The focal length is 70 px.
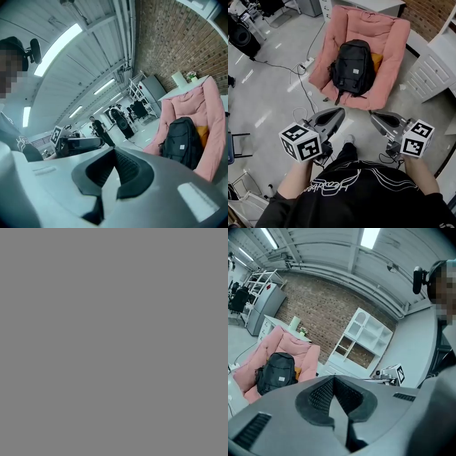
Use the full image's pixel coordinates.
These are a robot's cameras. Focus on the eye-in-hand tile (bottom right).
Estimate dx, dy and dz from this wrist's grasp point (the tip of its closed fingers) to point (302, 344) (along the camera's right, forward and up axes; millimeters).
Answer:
(-483, 637, 24)

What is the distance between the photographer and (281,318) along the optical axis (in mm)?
1495

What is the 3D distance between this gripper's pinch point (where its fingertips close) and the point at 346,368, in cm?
105.4

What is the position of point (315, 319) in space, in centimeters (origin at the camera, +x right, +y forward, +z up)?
(-68.0, 158.0, 57.9)

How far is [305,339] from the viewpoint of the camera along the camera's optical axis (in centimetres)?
134.4

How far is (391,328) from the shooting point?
5.756ft

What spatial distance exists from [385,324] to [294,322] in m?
2.36

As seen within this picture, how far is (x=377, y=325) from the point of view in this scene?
1497 millimetres

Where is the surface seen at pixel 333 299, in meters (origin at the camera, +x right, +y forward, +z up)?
(-0.214, 1.601, 1.133)

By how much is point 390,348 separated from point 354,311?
54.85 inches

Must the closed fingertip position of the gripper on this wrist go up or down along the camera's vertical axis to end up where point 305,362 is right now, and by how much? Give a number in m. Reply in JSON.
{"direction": "down", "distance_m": 0.183}

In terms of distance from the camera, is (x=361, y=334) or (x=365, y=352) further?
(x=365, y=352)

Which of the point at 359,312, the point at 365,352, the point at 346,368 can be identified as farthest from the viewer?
the point at 365,352

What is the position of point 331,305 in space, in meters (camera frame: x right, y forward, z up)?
(-0.259, 1.603, 0.945)

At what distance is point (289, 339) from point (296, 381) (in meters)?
0.47

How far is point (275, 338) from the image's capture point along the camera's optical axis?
52.4 centimetres

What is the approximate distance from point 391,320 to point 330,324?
178.6 cm

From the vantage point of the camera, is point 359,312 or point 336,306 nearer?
point 359,312

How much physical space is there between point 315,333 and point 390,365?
1991 millimetres

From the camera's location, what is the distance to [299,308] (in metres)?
1.54

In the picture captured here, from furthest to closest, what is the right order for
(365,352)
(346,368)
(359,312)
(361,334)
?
(365,352) → (361,334) → (359,312) → (346,368)

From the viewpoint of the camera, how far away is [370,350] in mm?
1458

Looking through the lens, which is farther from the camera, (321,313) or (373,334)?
(321,313)

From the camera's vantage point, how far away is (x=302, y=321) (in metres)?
1.55

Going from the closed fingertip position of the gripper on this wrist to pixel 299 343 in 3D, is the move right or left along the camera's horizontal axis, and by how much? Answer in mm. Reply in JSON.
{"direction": "left", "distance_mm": 511}

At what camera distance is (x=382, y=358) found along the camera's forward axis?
1.72 metres

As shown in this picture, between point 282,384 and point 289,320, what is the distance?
6.000ft
